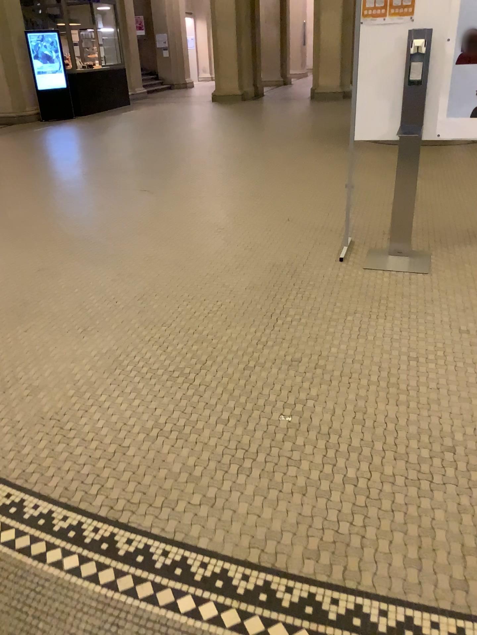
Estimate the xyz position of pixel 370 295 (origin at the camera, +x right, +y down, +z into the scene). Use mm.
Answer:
(766, -89, 3035)

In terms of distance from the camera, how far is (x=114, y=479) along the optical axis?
5.94ft

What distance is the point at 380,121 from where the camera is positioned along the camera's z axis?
10.5 feet

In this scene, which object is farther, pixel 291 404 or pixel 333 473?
pixel 291 404

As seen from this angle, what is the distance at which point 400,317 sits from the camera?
277cm

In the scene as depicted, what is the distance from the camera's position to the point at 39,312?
3.02 metres

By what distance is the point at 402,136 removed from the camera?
3.18 metres

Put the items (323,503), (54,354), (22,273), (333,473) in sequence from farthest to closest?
(22,273) > (54,354) > (333,473) > (323,503)

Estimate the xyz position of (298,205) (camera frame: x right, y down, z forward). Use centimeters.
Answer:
(53, -91, 458)

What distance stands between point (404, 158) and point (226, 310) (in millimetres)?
1475

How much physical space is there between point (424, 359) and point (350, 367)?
1.13ft

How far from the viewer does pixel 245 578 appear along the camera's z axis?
1446 millimetres

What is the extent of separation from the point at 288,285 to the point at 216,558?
1945 mm

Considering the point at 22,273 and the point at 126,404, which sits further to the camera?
the point at 22,273

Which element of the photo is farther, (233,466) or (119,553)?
(233,466)

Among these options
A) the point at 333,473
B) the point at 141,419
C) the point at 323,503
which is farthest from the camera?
the point at 141,419

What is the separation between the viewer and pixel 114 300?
123 inches

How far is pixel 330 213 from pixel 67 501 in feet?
10.8

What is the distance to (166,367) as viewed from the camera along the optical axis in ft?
8.01

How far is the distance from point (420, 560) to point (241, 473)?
2.02 feet

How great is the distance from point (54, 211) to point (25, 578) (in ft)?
12.9

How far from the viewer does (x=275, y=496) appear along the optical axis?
1.71 meters

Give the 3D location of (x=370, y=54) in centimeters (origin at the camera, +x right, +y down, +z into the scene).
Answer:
(78, -151, 310)
